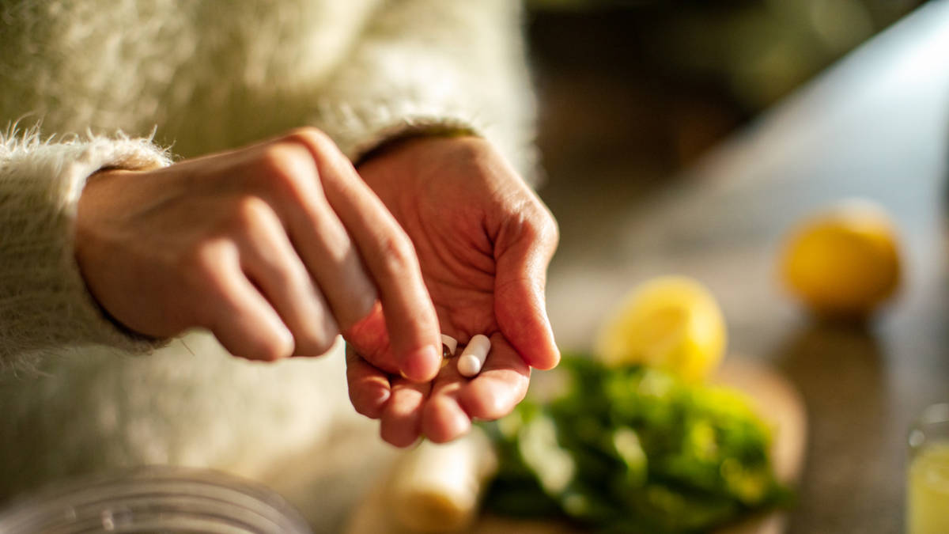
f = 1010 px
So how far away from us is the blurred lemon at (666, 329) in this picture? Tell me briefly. Maybe 59.9 centimetres.
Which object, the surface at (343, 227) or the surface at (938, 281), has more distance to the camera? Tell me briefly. The farther one is the surface at (938, 281).
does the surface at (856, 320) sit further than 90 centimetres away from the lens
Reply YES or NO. NO.
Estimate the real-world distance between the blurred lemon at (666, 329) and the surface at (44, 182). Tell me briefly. That's roughly 39.9 centimetres.
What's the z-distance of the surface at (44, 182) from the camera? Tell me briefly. The surface at (44, 182) sits about 28.2 centimetres away.
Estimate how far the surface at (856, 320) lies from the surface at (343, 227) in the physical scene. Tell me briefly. roughly 51.4 centimetres
